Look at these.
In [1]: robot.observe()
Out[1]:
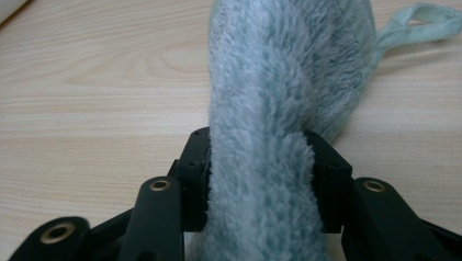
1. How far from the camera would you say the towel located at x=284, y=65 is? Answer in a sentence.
The z-distance from the camera to the towel located at x=284, y=65 is 6.9 centimeters.
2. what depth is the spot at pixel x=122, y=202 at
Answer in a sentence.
The z-distance from the camera to the spot at pixel x=122, y=202 is 13.9 centimeters.
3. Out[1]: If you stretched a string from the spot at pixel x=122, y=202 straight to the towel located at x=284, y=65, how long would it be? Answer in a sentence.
The straight-line distance between the spot at pixel x=122, y=202 and the towel located at x=284, y=65 is 12.2 centimeters.
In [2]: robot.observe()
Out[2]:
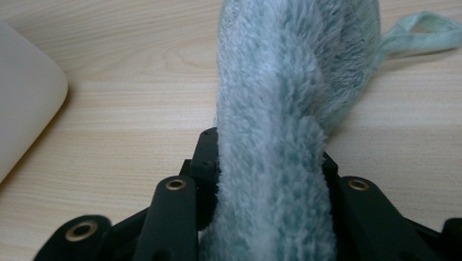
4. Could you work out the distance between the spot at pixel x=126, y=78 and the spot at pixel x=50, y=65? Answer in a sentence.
Measured in 3D, the distance from the spot at pixel x=126, y=78 to the spot at pixel x=50, y=65 is 6.3 centimeters.
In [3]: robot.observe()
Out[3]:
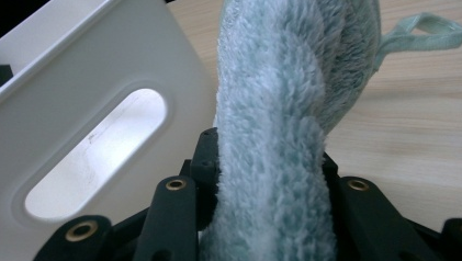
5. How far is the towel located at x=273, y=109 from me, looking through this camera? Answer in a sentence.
The camera's distance to the towel located at x=273, y=109 comes out to 6.3 centimeters.
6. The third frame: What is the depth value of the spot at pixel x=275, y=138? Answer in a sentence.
In camera coordinates, the spot at pixel x=275, y=138 has a depth of 6.2 centimeters.
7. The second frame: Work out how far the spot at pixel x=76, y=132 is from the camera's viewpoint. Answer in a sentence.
Seen from the camera, the spot at pixel x=76, y=132 lies at a depth of 18.4 centimeters.
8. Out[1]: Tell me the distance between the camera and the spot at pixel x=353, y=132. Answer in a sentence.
The spot at pixel x=353, y=132 has a depth from the camera of 11.6 centimeters.
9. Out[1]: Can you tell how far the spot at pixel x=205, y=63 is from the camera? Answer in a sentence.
Relative to the camera, the spot at pixel x=205, y=63 sits at a depth of 17.0 centimeters.
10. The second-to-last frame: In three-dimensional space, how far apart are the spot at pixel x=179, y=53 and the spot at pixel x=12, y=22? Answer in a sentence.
A string stretched from the spot at pixel x=179, y=53 to the spot at pixel x=12, y=22 would measure 29.4 centimeters.
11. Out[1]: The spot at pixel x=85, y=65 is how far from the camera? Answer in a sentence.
The camera's distance to the spot at pixel x=85, y=65 comes out to 20.8 centimeters.
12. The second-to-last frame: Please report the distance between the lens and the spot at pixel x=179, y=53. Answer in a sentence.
The spot at pixel x=179, y=53 has a depth from the camera of 19.0 centimeters.
